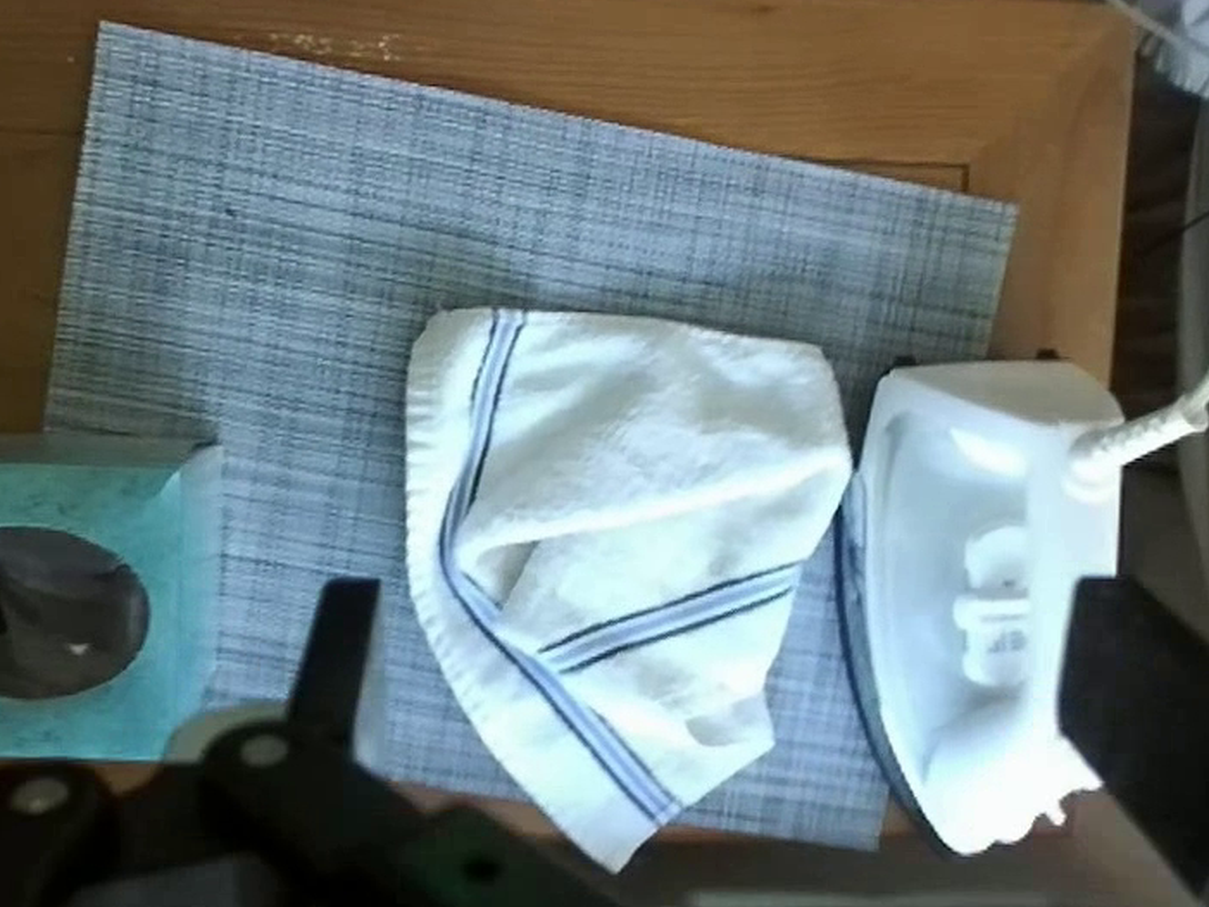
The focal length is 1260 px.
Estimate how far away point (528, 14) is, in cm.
59.6
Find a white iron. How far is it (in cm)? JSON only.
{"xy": [983, 512], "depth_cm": 56.6}
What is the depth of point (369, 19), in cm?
59.1
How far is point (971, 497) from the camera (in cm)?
56.5
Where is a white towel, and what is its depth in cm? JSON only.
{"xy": [623, 440], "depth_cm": 59.6}
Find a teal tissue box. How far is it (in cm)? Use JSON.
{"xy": [47, 530], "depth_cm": 47.9}
